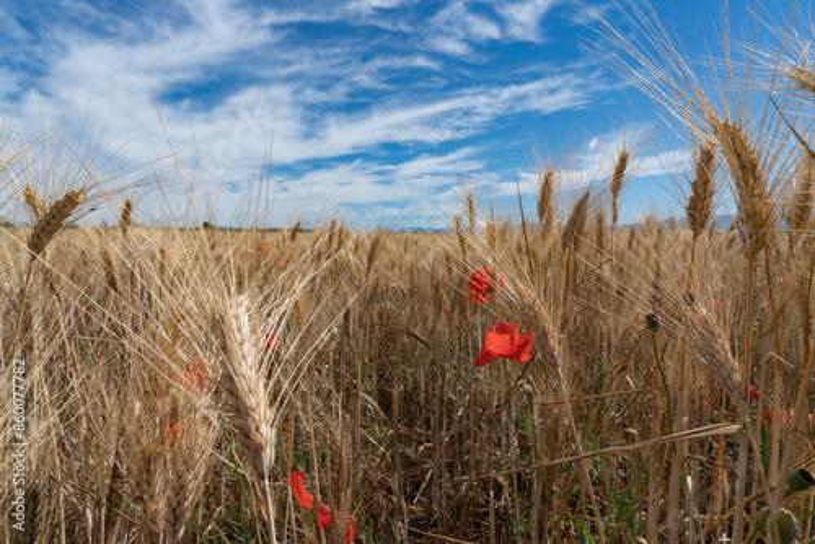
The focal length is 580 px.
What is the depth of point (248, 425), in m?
0.272
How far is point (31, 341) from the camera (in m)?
0.525
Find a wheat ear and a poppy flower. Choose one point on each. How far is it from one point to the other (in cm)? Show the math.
Wheat ear: at (747, 186), depth ≈ 32.3 cm
Poppy flower: at (506, 344), depth ≈ 45.1 cm
Gap across the image ≈ 15.3 cm
Depth gap = 45.1 - 32.3 = 12.8 cm
Total distance = √(gap across the image² + depth gap²) = √(15.3² + 12.8²) = 19.9 cm
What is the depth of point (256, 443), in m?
0.271
